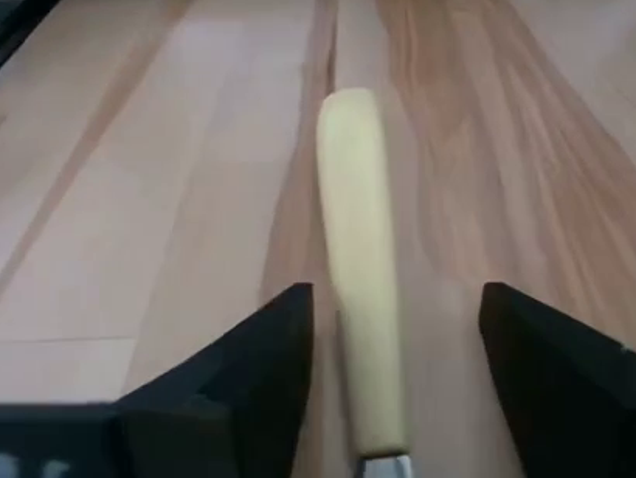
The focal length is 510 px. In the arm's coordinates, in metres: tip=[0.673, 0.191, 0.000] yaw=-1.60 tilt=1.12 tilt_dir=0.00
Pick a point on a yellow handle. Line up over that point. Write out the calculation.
Yellow handle: at (356, 218)
Spot straight below the gripper: (404, 317)
Gap right in the image ≈ -0.010 m
Gap up in the image ≈ 0.014 m
Image right, in the arm's axes = (cos(yaw), sin(yaw)) = (cos(-1.60), sin(-1.60)) = (-0.029, -1.000)
Image up, in the arm's axes = (-sin(yaw), cos(yaw)) = (1.000, -0.029)
Move = gap right × image right + gap up × image up = -0.010 × (-0.029, -1.000) + 0.014 × (1.000, -0.029) = (0.014, 0.010) m
Goal = tip + move = (0.673, 0.191) + (0.014, 0.010) = (0.687, 0.201) m
Distance to move = √(0.014² + 0.010²) = 0.017 m
Lined up already (within 0.02 m)? 0.017 < 0.02, so yes
